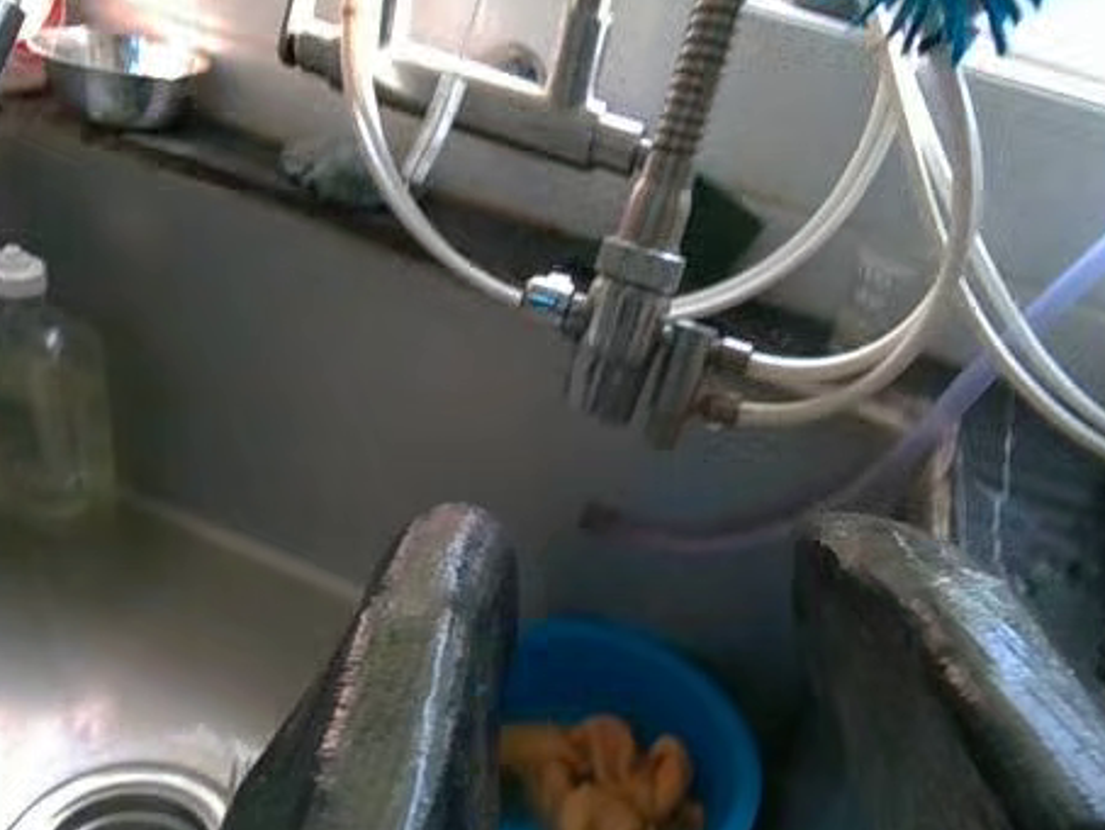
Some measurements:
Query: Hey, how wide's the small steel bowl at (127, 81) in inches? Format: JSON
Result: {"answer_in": 2.8}
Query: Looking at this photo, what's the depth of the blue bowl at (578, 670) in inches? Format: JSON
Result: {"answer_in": 20.8}
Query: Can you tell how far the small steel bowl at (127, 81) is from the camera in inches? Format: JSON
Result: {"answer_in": 19.3}
